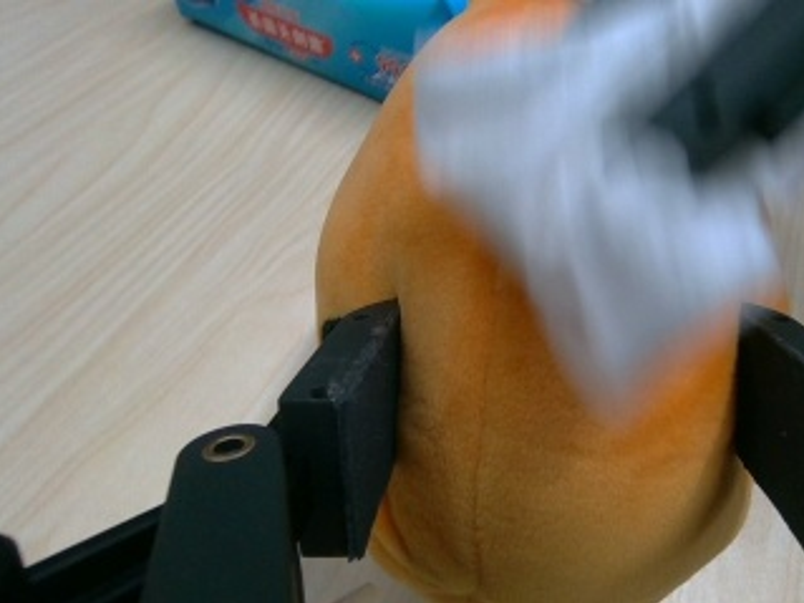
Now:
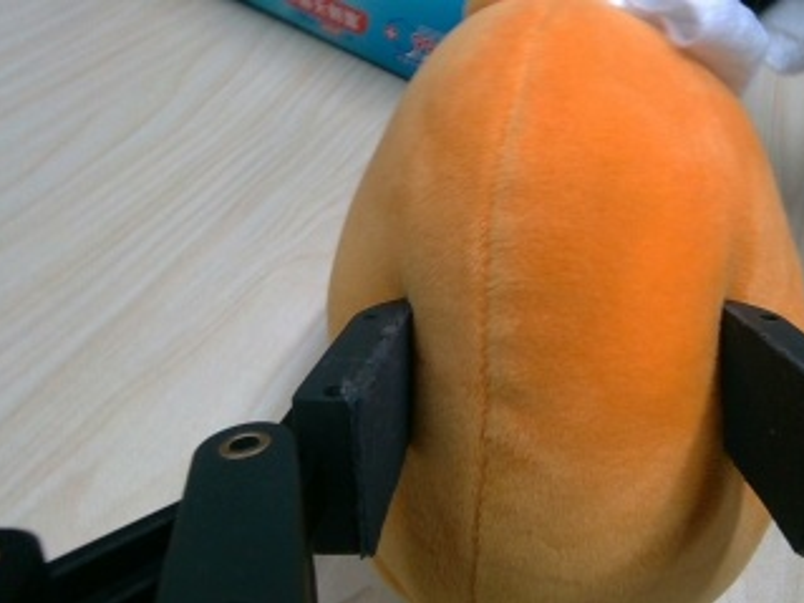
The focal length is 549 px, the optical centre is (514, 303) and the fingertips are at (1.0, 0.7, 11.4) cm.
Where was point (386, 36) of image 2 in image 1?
[352, 59]
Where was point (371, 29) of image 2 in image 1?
[336, 52]
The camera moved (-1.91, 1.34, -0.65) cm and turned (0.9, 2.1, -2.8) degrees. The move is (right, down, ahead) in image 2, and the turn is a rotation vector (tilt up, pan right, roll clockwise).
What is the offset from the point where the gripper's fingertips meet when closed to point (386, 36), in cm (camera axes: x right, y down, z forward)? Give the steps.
In image 1: (352, 59)
Lens distortion: small
Corrected for the turn = (352, 59) rotated by (-0.9, -2.1, 2.8) degrees = (343, 58)
Shift in x = 343 − 386 = -43 px
Pixels from centre = 343 − 514 = -171 px
Depth = (focal length × move right − pixels from centre × move ahead) / shift = (549 × (-1.91) − (-171) × (-0.65)) / (-43) = (-1048.59 − 111.15) / (-43) = -1159.74 / (-43) = 27.0 cm
Right of the camera = (x − centre x) × depth / focal length = (386 − 514) × 27.0 / 549 = -6.3 cm
Down from the camera = (y − centre y) × depth / focal length = (36 − 303) × 27.0 / 549 = -13.1 cm
Offset = (right, down, depth) − fingertips = (-6.3, -13.1, 27.0) − (1.0, 0.7, 11.4) = (-7.3, -13.8, 15.6) cm
Between the fingers? no
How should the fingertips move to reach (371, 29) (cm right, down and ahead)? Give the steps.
In image 1: (336, 52)
Lens distortion: small
Corrected for the turn = (336, 52) rotated by (-0.9, -2.1, 2.8) degrees = (327, 50)
Shift in x = 327 − 371 = -44 px
Pixels from centre = 327 − 514 = -187 px
Depth = (focal length × move right − pixels from centre × move ahead) / shift = (549 × (-1.91) − (-187) × (-0.65)) / (-44) = (-1048.59 − 121.55) / (-44) = -1170.14 / (-44) = 26.6 cm
Right of the camera = (x − centre x) × depth / focal length = (371 − 514) × 26.6 / 549 = -6.9 cm
Down from the camera = (y − centre y) × depth / focal length = (29 − 303) × 26.6 / 549 = -13.3 cm
Offset = (right, down, depth) − fingertips = (-6.9, -13.3, 26.6) − (1.0, 0.7, 11.4) = (-7.9, -14.0, 15.2) cm
Between the fingers? no
